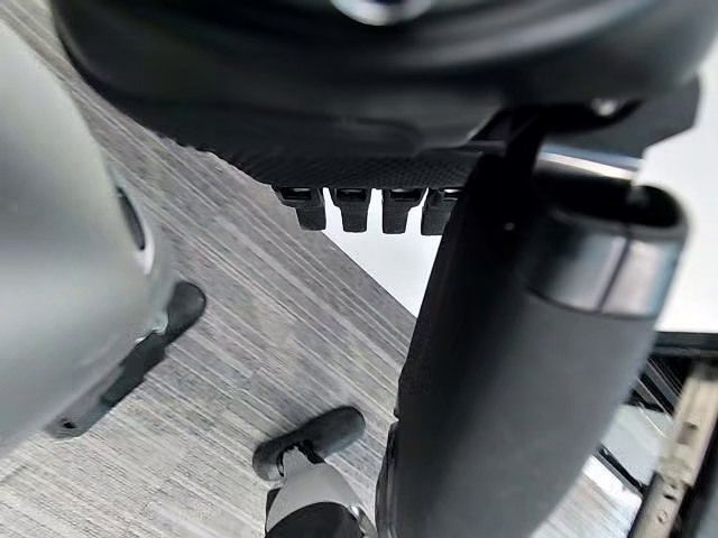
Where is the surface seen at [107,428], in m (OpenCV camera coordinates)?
(-0.395, 0.213, 0.488)

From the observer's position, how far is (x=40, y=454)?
458mm

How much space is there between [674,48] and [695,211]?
21.8 cm

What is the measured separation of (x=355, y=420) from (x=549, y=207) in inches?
24.00

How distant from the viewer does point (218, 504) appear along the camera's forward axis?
20.82 inches

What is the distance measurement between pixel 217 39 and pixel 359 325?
0.585 m

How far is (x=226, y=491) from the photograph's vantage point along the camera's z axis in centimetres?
53.3

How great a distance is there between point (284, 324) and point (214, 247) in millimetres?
168

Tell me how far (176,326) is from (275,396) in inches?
7.51

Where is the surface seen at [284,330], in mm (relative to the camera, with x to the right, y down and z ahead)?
(-155, 77, 570)

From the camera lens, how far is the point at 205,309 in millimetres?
534

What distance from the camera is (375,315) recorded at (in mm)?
626

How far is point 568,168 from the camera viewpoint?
40mm

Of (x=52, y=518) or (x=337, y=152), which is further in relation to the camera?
(x=52, y=518)

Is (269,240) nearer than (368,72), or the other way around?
(368,72)

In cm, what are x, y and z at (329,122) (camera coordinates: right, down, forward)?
(-0.6, -2.3, 4.7)

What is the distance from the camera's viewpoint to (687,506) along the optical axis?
239 mm

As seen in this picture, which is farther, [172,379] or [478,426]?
[172,379]

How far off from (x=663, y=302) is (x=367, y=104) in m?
0.042

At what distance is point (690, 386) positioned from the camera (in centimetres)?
28.5

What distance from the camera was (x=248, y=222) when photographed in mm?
557
